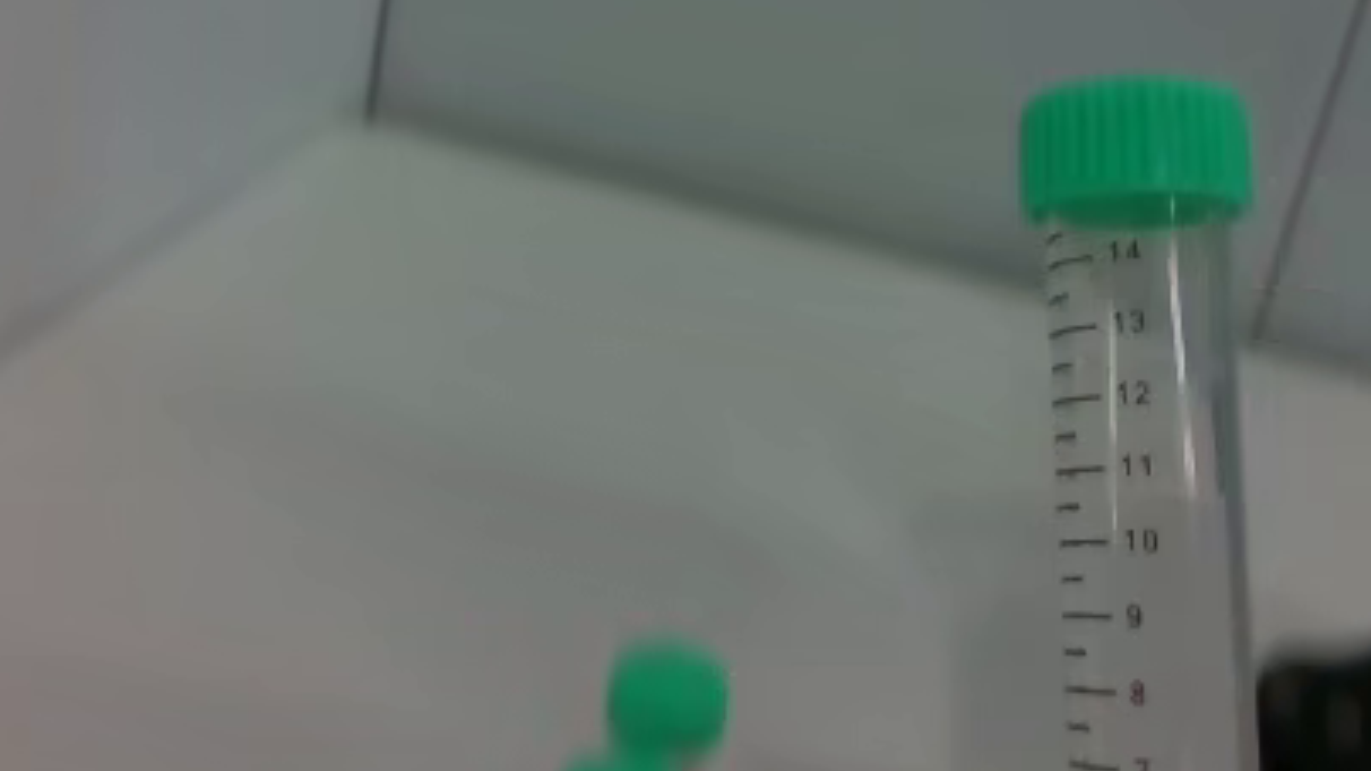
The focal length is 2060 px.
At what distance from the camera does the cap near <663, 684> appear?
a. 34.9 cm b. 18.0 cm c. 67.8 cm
a. 34.9 cm
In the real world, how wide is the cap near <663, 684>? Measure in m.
0.020 m
